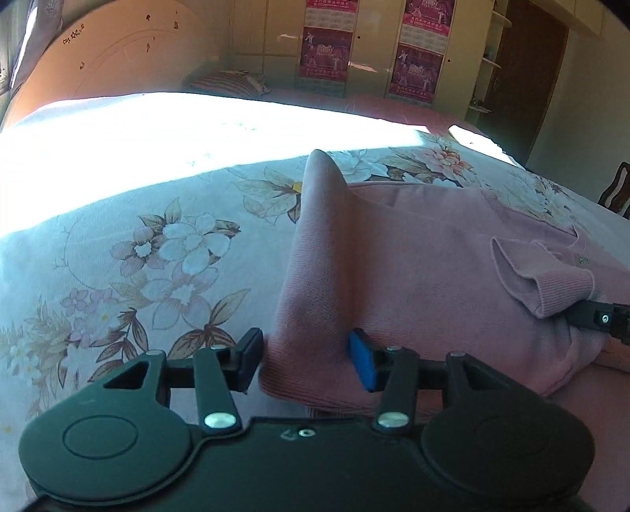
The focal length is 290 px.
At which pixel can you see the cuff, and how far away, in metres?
[539, 284], 0.150 metres

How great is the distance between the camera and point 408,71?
1830 millimetres

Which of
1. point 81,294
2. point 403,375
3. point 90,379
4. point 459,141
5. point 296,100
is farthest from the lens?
point 296,100

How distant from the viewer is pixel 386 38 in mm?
1661

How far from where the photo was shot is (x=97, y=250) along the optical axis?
7.03 inches

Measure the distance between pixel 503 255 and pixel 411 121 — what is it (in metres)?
1.385

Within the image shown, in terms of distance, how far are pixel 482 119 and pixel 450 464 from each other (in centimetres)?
321.7

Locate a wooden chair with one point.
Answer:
[616,189]

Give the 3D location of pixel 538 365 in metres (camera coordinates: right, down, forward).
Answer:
(0.144, 0.061, 0.133)

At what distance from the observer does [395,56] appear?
5.768ft

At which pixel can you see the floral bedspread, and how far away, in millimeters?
[158, 244], 191 millimeters

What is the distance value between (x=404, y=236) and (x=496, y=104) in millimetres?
3115

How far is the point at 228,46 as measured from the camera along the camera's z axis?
67.84 inches

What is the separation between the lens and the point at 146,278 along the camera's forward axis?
170 millimetres

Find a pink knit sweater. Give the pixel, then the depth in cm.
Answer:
[413, 268], 18.5 cm

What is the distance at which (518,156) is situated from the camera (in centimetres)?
248.7

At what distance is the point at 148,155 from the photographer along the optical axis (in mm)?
281

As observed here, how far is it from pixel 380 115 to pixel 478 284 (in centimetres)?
140.2

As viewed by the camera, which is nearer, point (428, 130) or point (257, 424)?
point (257, 424)

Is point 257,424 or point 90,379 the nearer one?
point 257,424

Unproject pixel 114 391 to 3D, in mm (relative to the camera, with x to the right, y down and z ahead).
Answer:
(-53, 34, 62)
